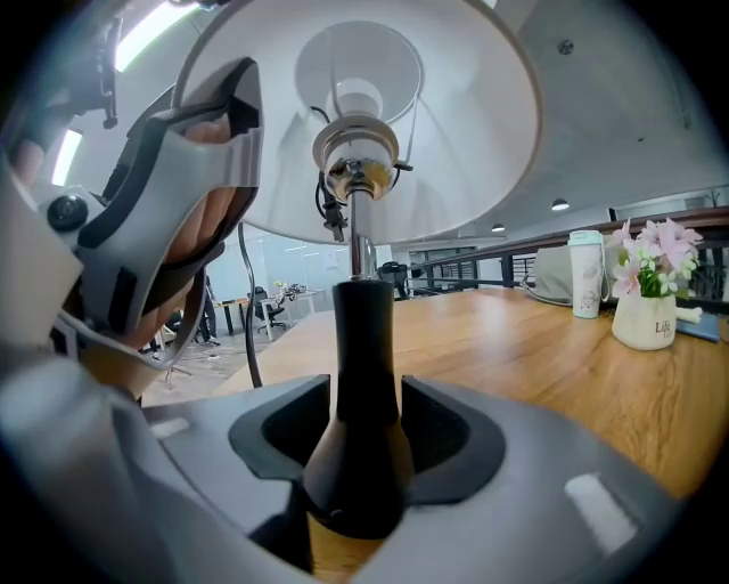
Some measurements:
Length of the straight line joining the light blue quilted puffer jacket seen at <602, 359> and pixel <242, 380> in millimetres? no light blue quilted puffer jacket in view
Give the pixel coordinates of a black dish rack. not in frame
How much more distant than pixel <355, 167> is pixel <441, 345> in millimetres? 189 mm
